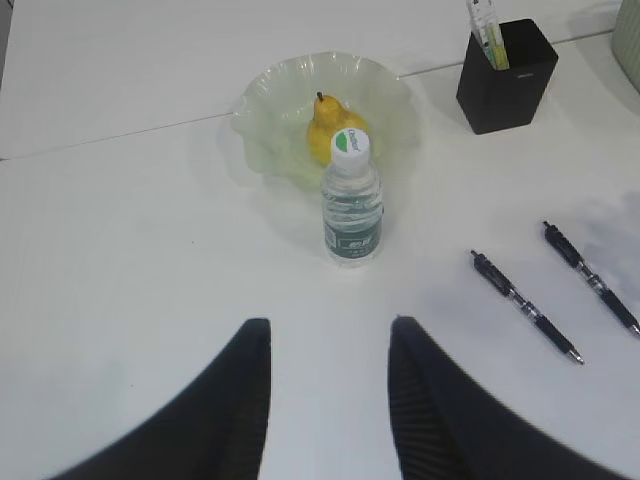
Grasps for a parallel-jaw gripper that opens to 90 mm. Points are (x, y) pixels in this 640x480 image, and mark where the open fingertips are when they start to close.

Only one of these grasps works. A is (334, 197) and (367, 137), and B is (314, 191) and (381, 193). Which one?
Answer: A

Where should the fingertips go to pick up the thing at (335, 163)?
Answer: [[318, 174], [385, 166]]

